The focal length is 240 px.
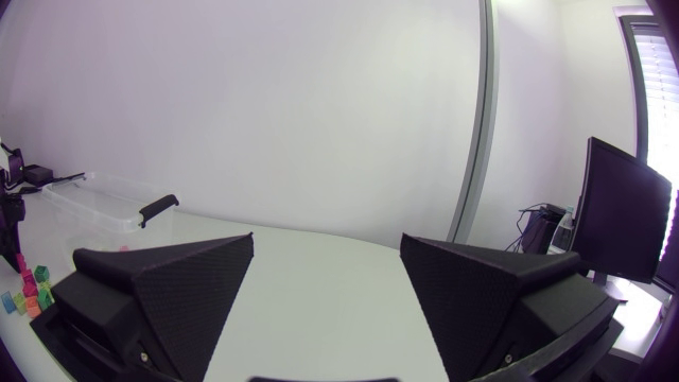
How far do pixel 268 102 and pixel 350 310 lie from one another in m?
0.630

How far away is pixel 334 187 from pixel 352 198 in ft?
0.256

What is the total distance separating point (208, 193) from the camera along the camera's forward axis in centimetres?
73.6

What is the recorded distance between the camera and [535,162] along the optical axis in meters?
1.032

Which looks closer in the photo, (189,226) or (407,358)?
(407,358)

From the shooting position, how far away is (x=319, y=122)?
76.7 centimetres

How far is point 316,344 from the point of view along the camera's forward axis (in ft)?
1.076

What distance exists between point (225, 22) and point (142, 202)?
0.632 m

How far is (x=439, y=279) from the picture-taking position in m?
0.071

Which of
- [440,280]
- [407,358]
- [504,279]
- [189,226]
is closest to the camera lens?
[504,279]

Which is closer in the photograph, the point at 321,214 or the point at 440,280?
the point at 440,280

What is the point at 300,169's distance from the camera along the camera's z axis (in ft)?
2.569

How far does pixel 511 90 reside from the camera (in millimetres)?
913

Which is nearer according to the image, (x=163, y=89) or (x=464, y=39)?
(x=163, y=89)

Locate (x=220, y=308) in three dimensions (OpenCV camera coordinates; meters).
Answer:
(-0.038, 0.045, 0.069)

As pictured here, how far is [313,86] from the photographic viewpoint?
740mm

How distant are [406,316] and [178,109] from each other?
0.874 metres

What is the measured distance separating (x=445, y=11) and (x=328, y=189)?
0.901m

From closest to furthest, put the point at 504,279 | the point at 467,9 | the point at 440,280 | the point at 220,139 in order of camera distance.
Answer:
the point at 504,279 < the point at 440,280 < the point at 220,139 < the point at 467,9

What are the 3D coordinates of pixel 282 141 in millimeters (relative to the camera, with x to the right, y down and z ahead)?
(-151, -119, 756)

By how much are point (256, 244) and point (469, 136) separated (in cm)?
90.2

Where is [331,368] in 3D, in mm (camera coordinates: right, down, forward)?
(2, 284, 279)

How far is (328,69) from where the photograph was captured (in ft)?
2.418
